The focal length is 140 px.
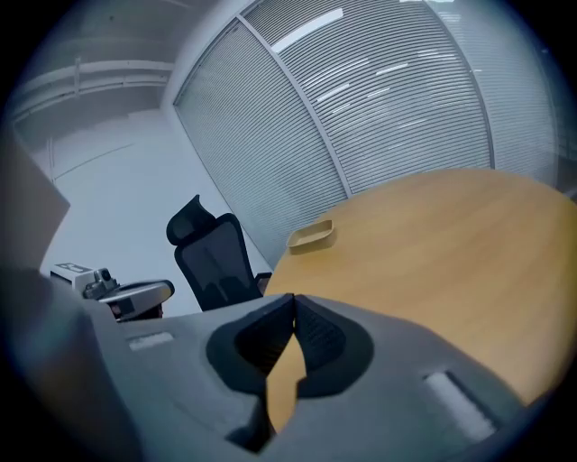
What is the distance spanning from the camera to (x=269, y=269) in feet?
5.67

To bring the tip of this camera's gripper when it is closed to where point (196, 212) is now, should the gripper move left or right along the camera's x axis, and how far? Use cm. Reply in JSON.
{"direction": "left", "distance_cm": 47.5}

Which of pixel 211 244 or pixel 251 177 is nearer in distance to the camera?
pixel 211 244

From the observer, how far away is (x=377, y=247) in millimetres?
335

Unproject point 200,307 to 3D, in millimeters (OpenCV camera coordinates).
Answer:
(-609, 535, 762)

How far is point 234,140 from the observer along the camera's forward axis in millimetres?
1023

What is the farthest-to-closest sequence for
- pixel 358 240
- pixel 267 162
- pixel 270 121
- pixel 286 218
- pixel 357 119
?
pixel 286 218 → pixel 267 162 → pixel 270 121 → pixel 357 119 → pixel 358 240

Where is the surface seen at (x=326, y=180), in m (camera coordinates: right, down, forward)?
(0.275, -0.363, 0.952)

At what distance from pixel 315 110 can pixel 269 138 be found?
15.59 inches

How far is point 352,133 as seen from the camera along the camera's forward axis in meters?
0.72

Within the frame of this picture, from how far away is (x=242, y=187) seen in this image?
49.49 inches

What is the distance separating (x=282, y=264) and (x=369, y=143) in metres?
0.90

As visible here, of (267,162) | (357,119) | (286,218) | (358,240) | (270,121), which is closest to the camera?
(358,240)

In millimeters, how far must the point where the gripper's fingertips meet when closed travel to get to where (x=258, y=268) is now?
1619

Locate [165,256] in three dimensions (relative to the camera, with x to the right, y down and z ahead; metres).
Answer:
(-0.968, 0.215, 0.836)

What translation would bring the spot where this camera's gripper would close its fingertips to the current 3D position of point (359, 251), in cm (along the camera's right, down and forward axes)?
(20.7, 1.0, 25.6)

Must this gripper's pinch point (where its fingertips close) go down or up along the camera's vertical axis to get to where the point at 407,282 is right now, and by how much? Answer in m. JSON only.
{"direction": "down", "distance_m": 0.052}

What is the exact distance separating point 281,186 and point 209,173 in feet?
2.88

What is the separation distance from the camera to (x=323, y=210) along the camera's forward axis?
1086mm

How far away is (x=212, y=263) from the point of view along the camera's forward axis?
696mm

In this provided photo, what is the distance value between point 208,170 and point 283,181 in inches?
35.37

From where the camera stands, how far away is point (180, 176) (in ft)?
3.55

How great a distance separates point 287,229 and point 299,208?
0.875ft

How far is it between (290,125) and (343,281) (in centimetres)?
101.8

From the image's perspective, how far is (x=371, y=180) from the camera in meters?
0.83

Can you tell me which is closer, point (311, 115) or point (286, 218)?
point (311, 115)

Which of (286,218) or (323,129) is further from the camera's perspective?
(286,218)
